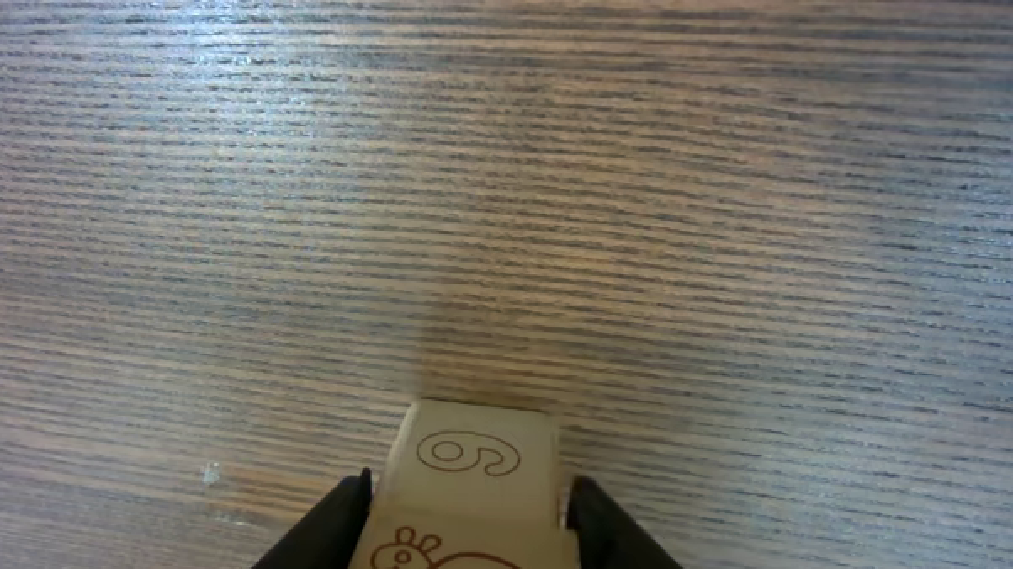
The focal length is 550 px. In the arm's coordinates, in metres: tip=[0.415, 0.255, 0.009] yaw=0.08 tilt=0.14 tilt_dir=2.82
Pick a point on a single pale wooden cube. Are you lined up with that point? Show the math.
Single pale wooden cube: pixel (478, 489)
Going straight down, the gripper lands at: (482, 433)
Gap right in the picture ~ 0.003 m
Gap up in the picture ~ 0.010 m, after correcting for the viewing angle (in raw pixels, the point is below the landing spot)
Picture right, in the arm's axes = (cos(yaw), sin(yaw)) = (cos(0.08), sin(0.08)) = (0.997, 0.080)
Picture up, in the arm's axes = (-sin(yaw), cos(yaw)) = (-0.080, 0.997)
Move = gap right * picture right + gap up * picture up = 0.003 * (0.997, 0.080) + 0.010 * (-0.080, 0.997) = (0.002, 0.010) m
Target = tip + move = (0.415, 0.255) + (0.002, 0.010) = (0.417, 0.265) m
Length of the move = sqrt(0.002**2 + 0.010**2) = 0.010 m
Lined up (within 0.02 m)? 0.010 < 0.02, so yes
